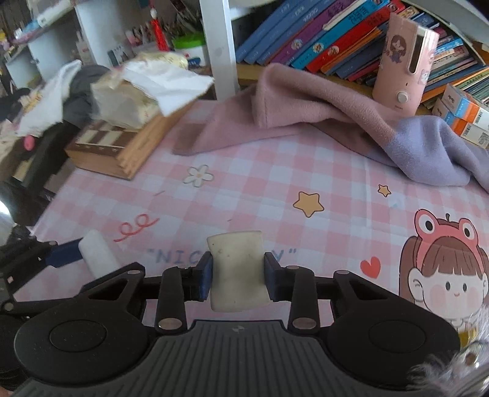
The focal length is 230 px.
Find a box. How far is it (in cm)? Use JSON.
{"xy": [104, 148], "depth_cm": 28.0}
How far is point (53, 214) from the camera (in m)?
0.28
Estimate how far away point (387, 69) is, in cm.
24.9
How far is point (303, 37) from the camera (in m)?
0.32
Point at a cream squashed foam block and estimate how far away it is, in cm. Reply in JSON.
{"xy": [238, 288], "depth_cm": 12.9}
